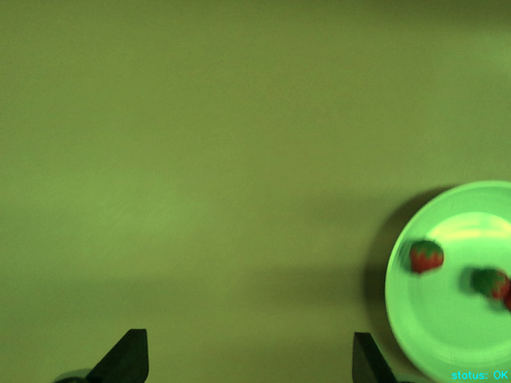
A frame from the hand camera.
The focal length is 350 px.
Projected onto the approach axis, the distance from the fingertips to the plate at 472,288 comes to 18.0 cm.
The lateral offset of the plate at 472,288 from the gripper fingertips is 20.9 cm right.
